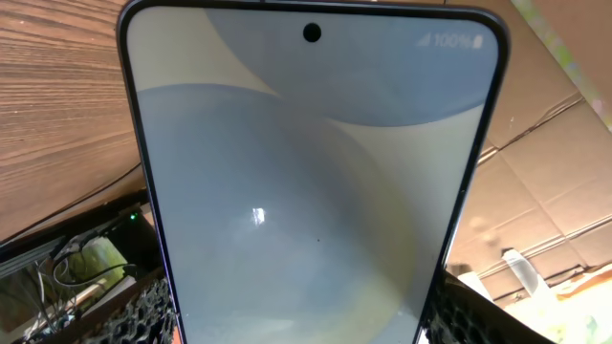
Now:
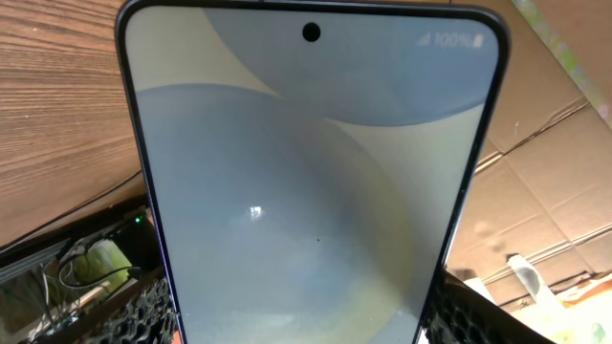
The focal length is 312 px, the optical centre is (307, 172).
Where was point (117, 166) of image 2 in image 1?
[111, 163]
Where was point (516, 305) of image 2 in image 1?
[511, 299]
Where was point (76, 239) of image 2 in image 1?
[70, 236]
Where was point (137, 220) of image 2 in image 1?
[132, 217]
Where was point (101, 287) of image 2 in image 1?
[98, 284]
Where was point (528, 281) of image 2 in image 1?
[522, 275]
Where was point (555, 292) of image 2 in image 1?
[549, 286]
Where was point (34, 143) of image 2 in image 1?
[25, 139]
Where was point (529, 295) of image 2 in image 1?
[523, 289]
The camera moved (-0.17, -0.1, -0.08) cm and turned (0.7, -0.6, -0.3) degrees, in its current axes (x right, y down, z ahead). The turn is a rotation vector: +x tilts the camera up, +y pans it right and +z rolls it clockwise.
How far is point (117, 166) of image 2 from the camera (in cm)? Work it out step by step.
Same point in image 1: (111, 163)
Lens distortion: small
With the camera's turn undone = (111, 163) rotated by (-0.7, 0.6, 0.3) degrees = (116, 166)
Disparity in x = 116 - 117 = -1 px, too small to triangulate
Depth ≈ 37.5 cm
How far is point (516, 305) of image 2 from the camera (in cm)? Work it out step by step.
Same point in image 1: (511, 299)
Lens distortion: small
With the camera's turn undone = (511, 299) rotated by (-0.7, 0.6, 0.3) degrees = (516, 305)
Disparity in x = 516 - 516 = 0 px, too small to triangulate
Depth ≈ 92.6 cm
